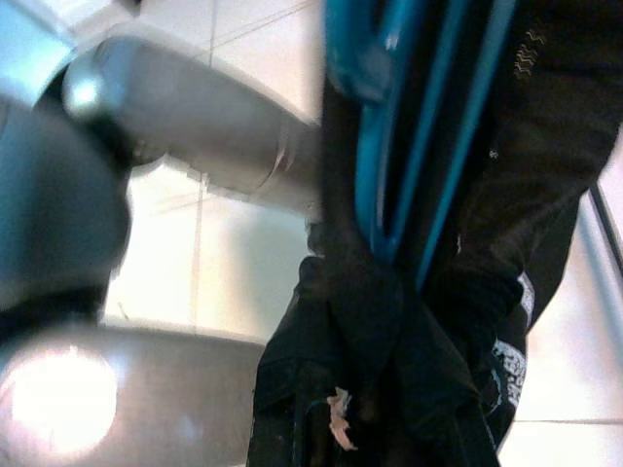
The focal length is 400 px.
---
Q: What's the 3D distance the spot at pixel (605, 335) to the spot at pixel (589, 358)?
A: 4.5cm
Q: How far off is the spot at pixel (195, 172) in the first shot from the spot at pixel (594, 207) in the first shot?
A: 66.0cm
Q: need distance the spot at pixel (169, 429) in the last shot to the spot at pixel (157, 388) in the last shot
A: 2.0cm
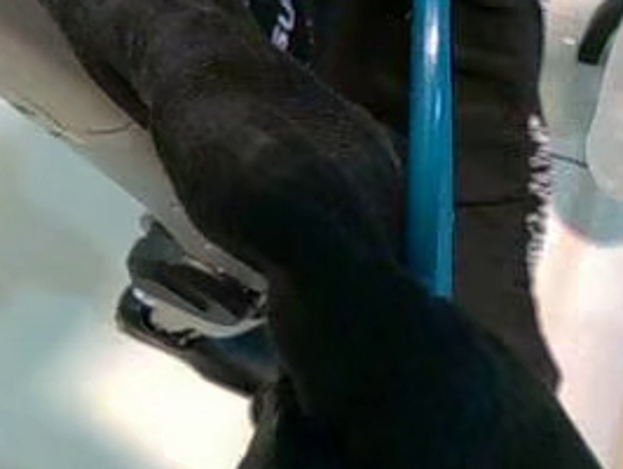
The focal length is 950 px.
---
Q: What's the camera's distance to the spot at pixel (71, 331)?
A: 84.7cm
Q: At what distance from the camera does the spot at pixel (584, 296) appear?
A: 84.2cm
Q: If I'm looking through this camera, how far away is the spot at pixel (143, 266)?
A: 56.4cm
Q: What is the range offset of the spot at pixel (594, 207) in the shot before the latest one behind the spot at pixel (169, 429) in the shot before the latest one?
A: 46.9cm
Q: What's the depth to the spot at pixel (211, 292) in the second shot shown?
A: 55.0cm
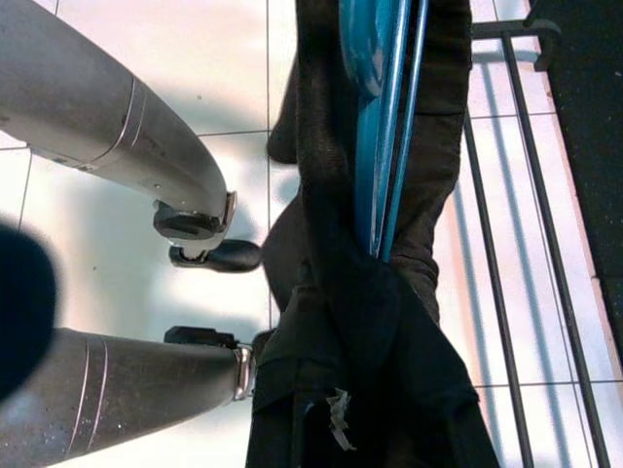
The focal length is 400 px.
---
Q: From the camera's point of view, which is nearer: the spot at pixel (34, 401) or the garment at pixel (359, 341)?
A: the garment at pixel (359, 341)
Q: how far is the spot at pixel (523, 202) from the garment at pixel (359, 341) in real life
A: 79.9cm
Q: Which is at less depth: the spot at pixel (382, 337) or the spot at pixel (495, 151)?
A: the spot at pixel (382, 337)
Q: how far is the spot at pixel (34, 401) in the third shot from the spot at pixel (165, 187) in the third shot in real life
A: 21.0cm
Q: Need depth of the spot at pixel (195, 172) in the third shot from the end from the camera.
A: 32.2cm
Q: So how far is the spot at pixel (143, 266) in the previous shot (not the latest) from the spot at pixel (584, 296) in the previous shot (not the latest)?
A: 44.2cm
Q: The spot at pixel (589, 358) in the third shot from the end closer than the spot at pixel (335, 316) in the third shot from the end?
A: no
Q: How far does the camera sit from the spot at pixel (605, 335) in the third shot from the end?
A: 61.6cm
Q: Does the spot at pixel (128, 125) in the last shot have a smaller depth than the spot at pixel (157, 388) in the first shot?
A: no
